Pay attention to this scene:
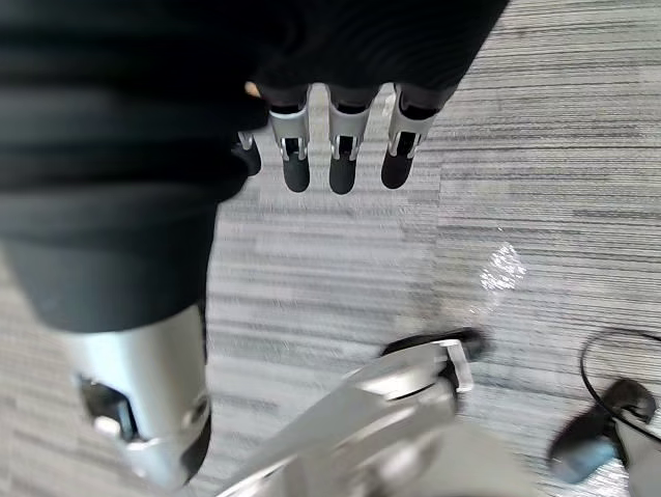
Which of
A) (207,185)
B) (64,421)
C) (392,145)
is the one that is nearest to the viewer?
(207,185)

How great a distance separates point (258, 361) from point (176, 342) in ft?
2.066

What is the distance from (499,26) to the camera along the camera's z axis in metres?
0.635

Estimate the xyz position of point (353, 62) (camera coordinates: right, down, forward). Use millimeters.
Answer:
(5, -40, 70)

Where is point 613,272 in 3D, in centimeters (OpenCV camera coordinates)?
(46.8, 4.0, 52.4)

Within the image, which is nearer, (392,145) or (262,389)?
(392,145)

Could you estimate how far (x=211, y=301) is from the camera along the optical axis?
70.4 centimetres

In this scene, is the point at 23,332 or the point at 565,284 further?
the point at 23,332

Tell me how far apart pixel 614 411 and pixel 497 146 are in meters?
0.476

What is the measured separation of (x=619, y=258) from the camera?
525 mm

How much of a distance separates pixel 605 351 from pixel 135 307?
0.678 meters

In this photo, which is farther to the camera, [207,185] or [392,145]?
[392,145]

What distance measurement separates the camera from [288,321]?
0.649 metres

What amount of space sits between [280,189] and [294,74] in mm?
648

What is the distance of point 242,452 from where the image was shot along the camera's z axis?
631 mm

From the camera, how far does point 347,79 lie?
0.076 metres

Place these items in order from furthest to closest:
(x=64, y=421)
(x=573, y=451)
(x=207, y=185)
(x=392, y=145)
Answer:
(x=64, y=421)
(x=573, y=451)
(x=392, y=145)
(x=207, y=185)

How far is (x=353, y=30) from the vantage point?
62mm

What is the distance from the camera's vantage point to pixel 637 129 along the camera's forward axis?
55.0 centimetres

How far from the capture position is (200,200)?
0.061 metres

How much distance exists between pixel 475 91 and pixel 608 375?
0.550 metres

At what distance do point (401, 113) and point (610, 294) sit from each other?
1.971 feet

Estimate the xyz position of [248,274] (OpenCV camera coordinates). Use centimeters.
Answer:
(-18.4, 5.8, 69.1)
